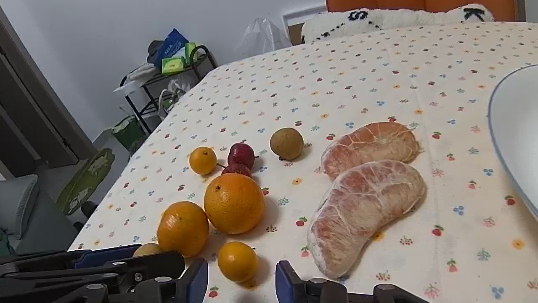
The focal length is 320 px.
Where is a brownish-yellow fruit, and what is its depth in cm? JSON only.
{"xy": [286, 141], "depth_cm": 24.5}
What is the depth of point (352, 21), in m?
0.603
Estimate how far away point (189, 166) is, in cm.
31.1
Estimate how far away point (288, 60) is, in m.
0.417
